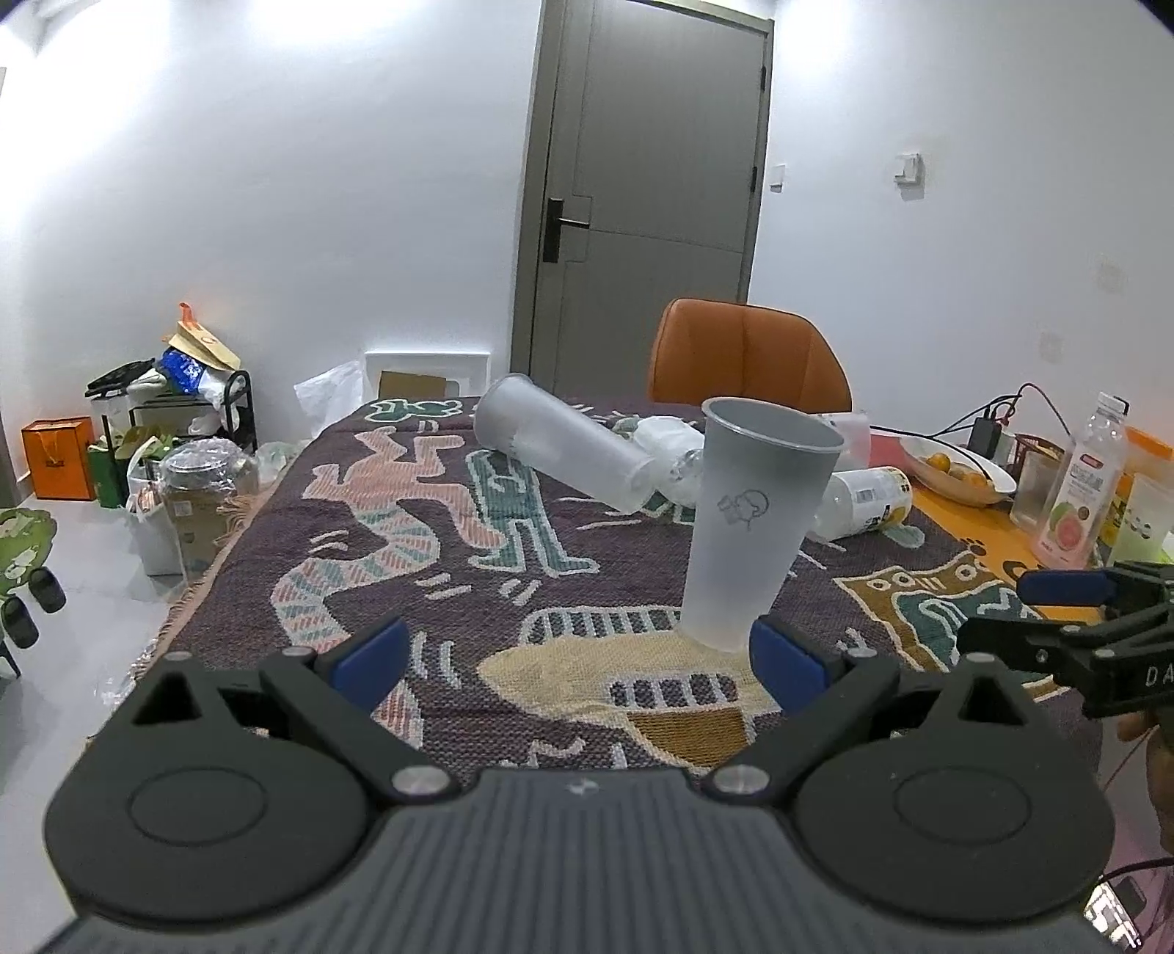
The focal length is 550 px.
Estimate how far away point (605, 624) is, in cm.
34.2
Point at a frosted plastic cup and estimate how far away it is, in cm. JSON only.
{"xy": [523, 422], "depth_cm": 50.6}
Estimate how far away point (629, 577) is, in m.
0.393
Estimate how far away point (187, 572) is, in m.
1.190
